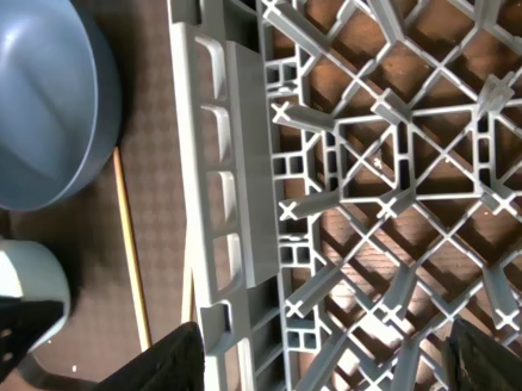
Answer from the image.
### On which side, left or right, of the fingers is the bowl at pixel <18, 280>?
Left

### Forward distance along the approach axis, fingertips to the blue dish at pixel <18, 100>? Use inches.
12 inches

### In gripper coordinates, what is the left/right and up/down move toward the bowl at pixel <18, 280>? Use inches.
Left by 10 inches; down by 5 inches

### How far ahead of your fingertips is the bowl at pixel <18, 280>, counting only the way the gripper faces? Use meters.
0.21 meters

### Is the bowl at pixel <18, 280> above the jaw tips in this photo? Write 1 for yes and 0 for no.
1

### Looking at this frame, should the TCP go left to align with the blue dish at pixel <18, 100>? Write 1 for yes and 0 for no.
1

